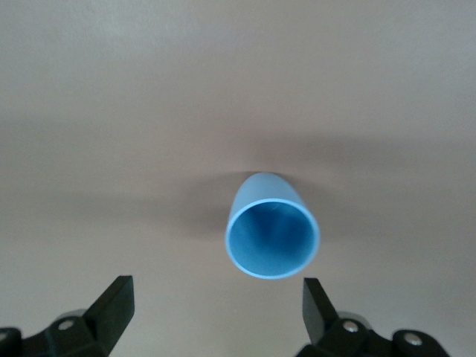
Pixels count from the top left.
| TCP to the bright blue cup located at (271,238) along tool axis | 0.131 m |
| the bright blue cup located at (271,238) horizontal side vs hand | right |
